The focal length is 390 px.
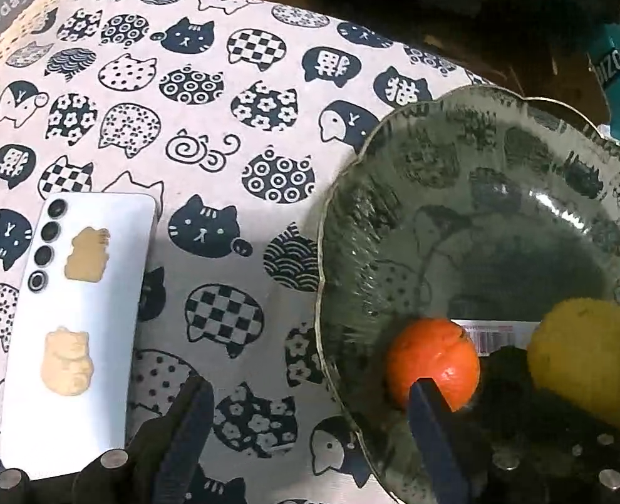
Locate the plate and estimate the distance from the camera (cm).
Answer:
(468, 161), 23.3 cm

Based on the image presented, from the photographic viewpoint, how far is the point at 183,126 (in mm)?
221

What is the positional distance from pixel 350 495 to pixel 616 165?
0.31 metres

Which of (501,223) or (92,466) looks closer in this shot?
(92,466)

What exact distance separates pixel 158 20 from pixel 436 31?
1.984 ft

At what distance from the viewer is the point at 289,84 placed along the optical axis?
23.4cm

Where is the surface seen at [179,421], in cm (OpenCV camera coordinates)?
(-3.3, 4.2, 8.5)

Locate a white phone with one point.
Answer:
(79, 331)

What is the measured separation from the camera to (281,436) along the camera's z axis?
171 millimetres

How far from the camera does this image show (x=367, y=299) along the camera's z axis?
200mm

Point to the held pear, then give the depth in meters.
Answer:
(592, 355), 0.124 meters

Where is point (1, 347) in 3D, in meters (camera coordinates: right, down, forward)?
(-0.175, 0.049, 0.161)

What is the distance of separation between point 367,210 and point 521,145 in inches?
5.12

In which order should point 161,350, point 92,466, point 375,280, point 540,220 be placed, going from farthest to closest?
point 540,220
point 375,280
point 161,350
point 92,466

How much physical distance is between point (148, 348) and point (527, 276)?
222 mm

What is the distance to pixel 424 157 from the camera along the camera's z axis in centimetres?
22.9

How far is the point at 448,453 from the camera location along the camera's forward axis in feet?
0.25

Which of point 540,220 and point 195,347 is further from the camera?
point 540,220

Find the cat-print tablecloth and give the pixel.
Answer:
(217, 124)

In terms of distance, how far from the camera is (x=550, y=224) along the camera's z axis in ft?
0.73

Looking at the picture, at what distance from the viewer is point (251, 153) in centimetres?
22.2
